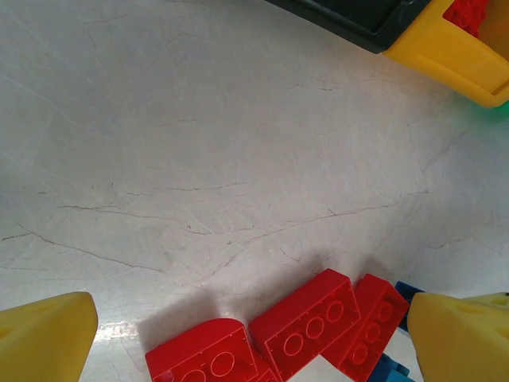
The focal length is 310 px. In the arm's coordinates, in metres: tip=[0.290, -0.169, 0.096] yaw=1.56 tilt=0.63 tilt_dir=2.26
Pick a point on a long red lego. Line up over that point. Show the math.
Long red lego: at (305, 322)
Spot straight below the gripper: (178, 252)
Gap right in the picture ≈ 0.065 m
Gap up in the picture ≈ -0.044 m
Picture right, in the arm's axes = (cos(yaw), sin(yaw)) = (cos(1.56), sin(1.56)) = (0.011, 1.000)
Picture up, in the arm's axes = (-sin(yaw), cos(yaw)) = (-1.000, 0.011)
Move = gap right × picture right + gap up × picture up = 0.065 × (0.011, 1.000) + (-0.044) × (-1.000, 0.011) = (0.045, 0.065) m
Target = tip + move = (0.290, -0.169) + (0.045, 0.065) = (0.335, -0.104) m
Length of the move = √(0.045² + 0.065²) = 0.079 m
Lined up to begin with (within 0.02 m)? 0.079 ≥ 0.02, so no
